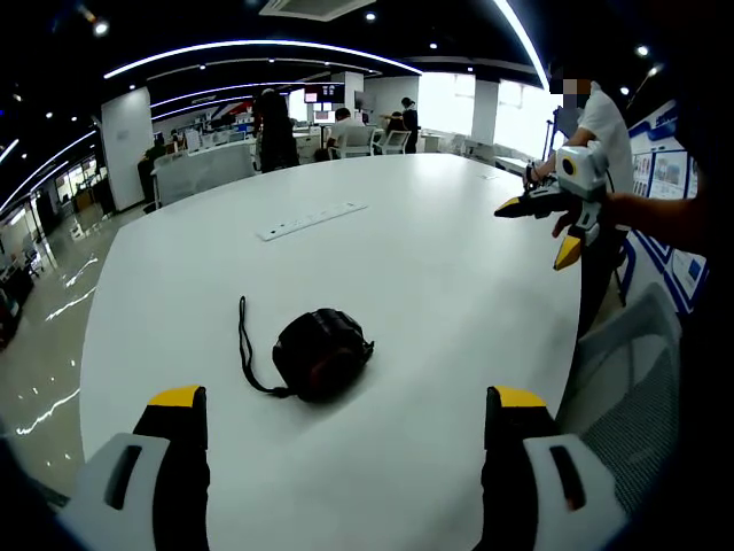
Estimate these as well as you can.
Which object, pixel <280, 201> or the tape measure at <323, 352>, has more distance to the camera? pixel <280, 201>
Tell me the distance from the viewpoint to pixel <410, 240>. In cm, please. 49.8 centimeters
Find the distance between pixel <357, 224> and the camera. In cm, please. 54.6 centimeters
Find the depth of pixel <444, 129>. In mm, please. 4956 millimeters
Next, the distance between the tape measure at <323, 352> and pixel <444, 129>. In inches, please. 256.7 inches
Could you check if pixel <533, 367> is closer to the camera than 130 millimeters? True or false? false
